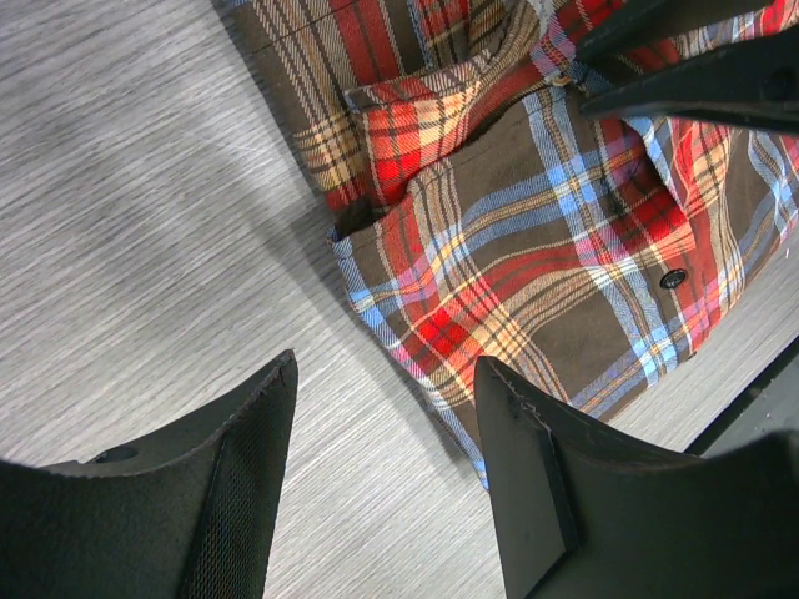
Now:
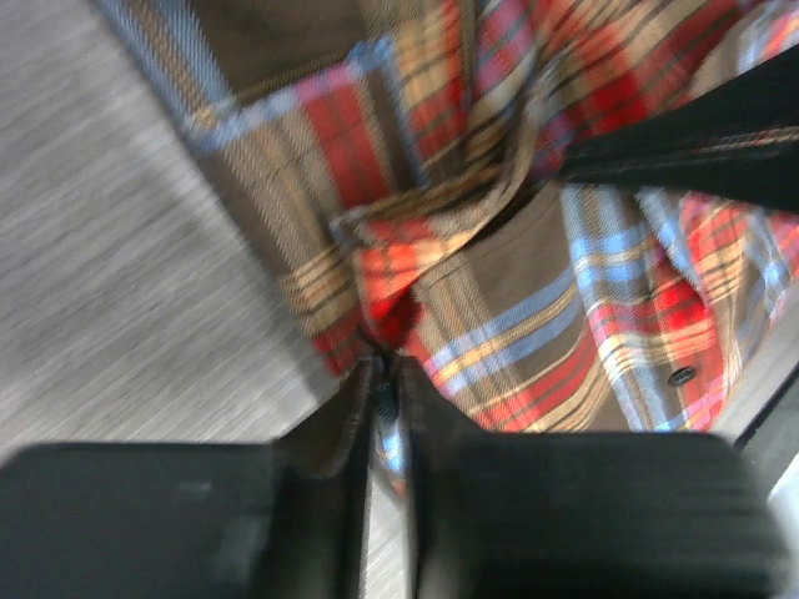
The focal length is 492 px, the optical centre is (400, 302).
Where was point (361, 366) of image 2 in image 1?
on the gripper
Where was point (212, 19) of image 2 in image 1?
out of view
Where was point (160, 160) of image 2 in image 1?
out of view
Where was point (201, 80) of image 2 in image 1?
out of view
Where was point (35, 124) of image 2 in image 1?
out of view
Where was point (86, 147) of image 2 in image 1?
out of view
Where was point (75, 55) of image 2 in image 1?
out of view
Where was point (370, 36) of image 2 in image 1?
out of view
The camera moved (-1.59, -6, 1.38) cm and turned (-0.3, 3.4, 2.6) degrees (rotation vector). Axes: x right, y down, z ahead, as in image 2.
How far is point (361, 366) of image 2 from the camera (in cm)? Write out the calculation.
Match in image 1: it moves with the camera, so can't triangulate
Depth: about 13.1 cm
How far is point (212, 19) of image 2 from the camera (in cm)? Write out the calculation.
Match in image 1: out of view, so can't triangulate
Depth: about 12.1 cm
